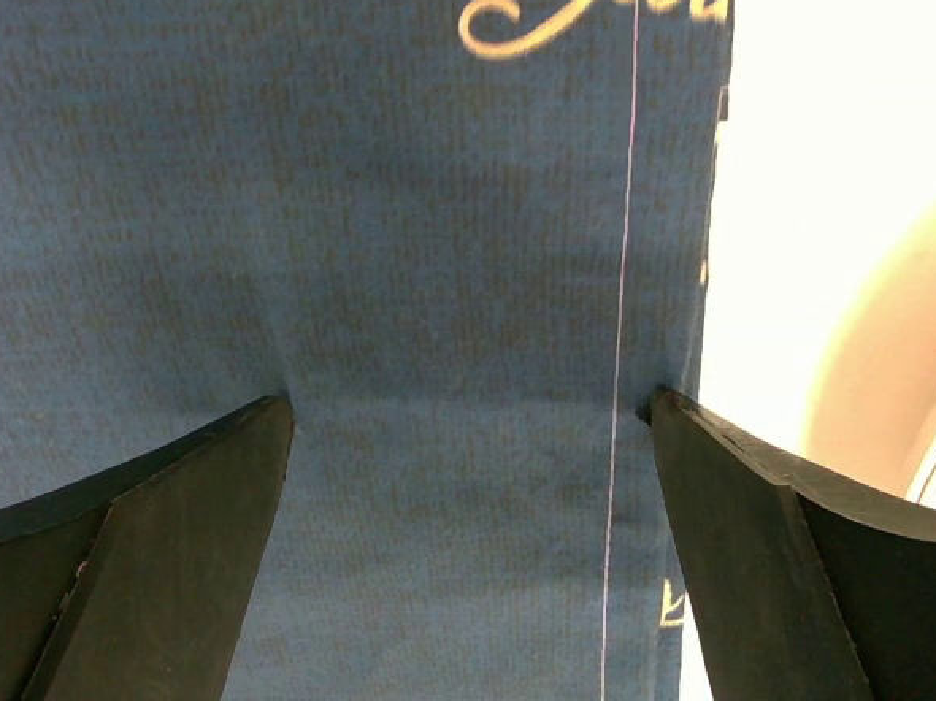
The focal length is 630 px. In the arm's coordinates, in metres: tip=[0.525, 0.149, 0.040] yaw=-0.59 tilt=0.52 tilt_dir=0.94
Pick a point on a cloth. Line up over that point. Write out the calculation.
Cloth: at (264, 184)
Spot straight below the gripper: (470, 395)
Gap right in the picture ≈ -0.040 m
Gap up in the picture ≈ 0.053 m
Picture right, in the arm's axes = (cos(yaw), sin(yaw)) = (cos(-0.59), sin(-0.59)) = (0.831, -0.556)
Picture up, in the arm's axes = (-sin(yaw), cos(yaw)) = (0.556, 0.831)
Move = gap right · picture right + gap up · picture up = -0.040 · (0.831, -0.556) + 0.053 · (0.556, 0.831) = (-0.004, 0.066) m
New position = tip + move = (0.525, 0.149) + (-0.004, 0.066) = (0.521, 0.215) m
Length of the move = √((-0.004)² + 0.066²) = 0.066 m
Lined up to begin with (within 0.02 m)? 0.066 ≥ 0.02, so no
